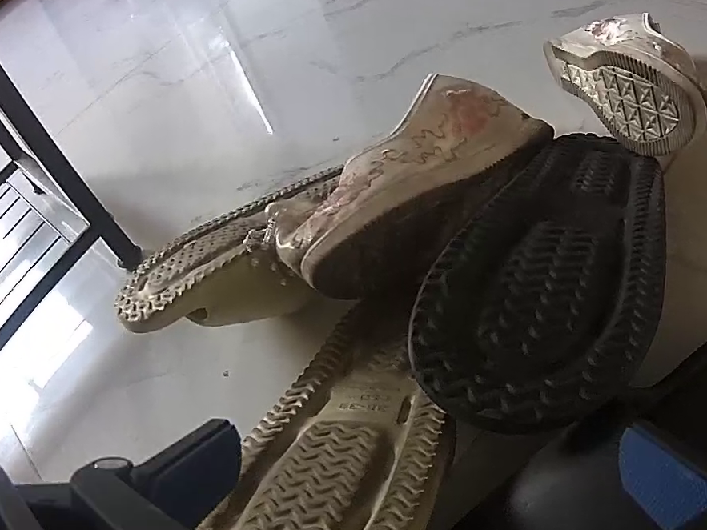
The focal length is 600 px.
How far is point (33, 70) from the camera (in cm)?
102.3
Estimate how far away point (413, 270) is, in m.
0.404
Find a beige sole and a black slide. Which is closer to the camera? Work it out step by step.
Beige sole: at (328, 506), depth ≈ 25.4 cm
Black slide: at (537, 311), depth ≈ 28.8 cm
Depths: 25.4 < 28.8
Closer to the camera: beige sole
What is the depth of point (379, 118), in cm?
56.4
